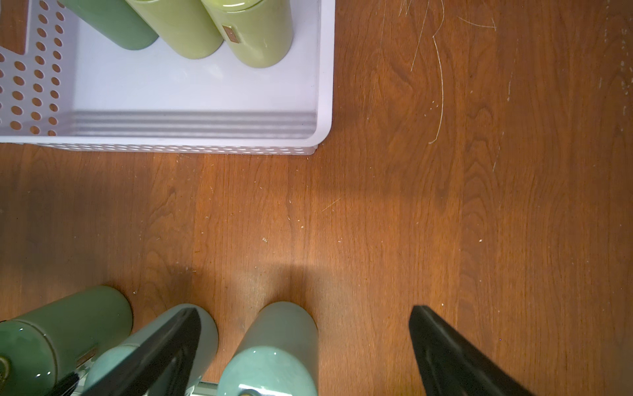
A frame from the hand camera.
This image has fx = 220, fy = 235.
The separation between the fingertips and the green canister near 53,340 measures 24.4 centimetres.
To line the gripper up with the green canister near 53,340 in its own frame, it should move 21.6 centimetres left and 10.0 centimetres down.
